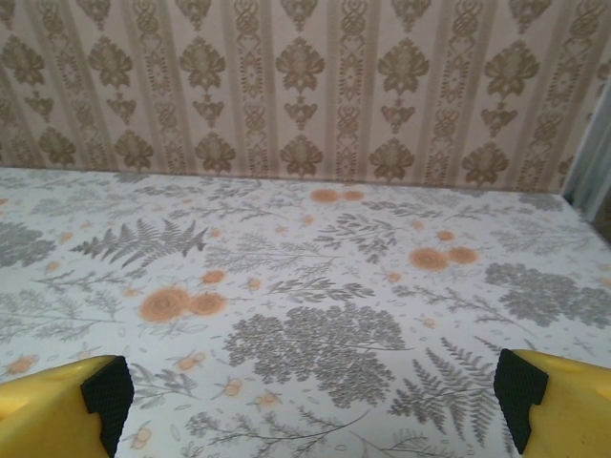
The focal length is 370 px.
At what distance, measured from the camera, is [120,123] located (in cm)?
59.8

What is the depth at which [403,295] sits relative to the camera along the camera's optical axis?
37.2 centimetres

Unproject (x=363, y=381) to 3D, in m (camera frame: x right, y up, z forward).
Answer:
(0.043, -0.120, 0.293)

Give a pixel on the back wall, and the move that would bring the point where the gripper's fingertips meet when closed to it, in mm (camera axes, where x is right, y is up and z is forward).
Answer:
(305, 86), offset (-5, 240, 441)

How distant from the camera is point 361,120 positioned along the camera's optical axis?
1.813 ft

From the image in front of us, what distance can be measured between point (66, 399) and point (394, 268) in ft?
1.190

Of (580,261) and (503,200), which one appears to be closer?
(580,261)

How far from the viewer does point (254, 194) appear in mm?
540

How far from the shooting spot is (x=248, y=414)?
0.271 m

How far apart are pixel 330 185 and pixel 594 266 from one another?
339 mm

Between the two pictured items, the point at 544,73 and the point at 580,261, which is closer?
the point at 580,261

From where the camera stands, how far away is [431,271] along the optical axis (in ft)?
1.314

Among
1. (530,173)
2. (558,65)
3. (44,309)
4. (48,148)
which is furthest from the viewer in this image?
(48,148)

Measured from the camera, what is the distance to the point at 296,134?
0.576 m

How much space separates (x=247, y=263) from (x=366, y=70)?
313mm

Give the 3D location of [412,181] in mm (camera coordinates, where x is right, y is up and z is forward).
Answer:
(168, 75, 598)

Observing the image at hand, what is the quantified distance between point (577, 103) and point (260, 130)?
0.451 meters

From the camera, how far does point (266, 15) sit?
1.606ft
